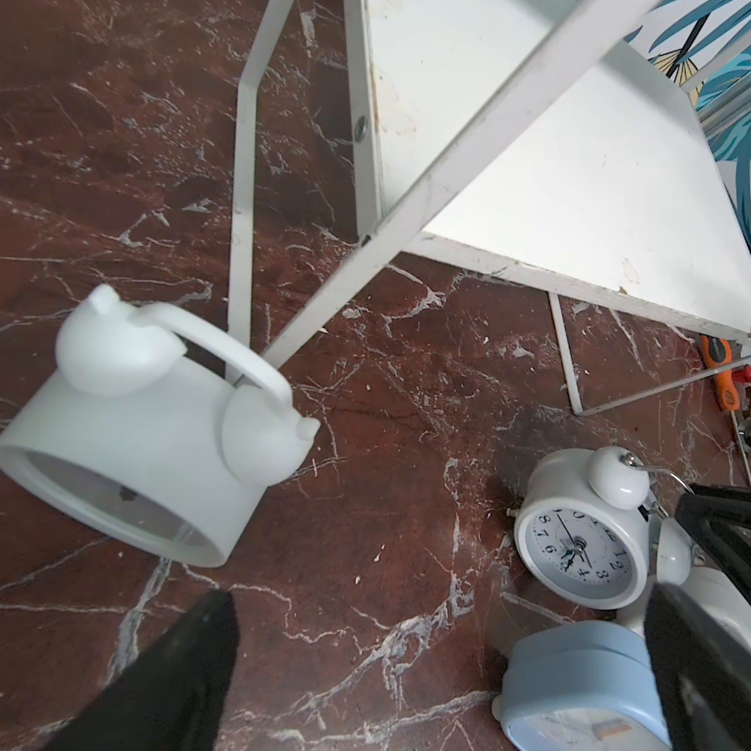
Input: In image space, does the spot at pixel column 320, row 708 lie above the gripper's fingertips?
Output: No.
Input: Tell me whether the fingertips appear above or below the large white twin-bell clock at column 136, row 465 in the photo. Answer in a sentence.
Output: In the photo, the fingertips are below the large white twin-bell clock at column 136, row 465.
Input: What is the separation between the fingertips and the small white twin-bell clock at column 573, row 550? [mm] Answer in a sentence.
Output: From the end effector fingertips to the small white twin-bell clock at column 573, row 550 it is 245 millimeters.
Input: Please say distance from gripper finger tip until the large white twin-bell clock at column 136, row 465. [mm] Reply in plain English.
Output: Distance from the fingertips to the large white twin-bell clock at column 136, row 465: 105 millimeters.
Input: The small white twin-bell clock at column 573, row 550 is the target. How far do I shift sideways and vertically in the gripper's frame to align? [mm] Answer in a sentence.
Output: Aligning the claw with the small white twin-bell clock at column 573, row 550 in gripper coordinates takes 86 millimeters right and 168 millimeters down.
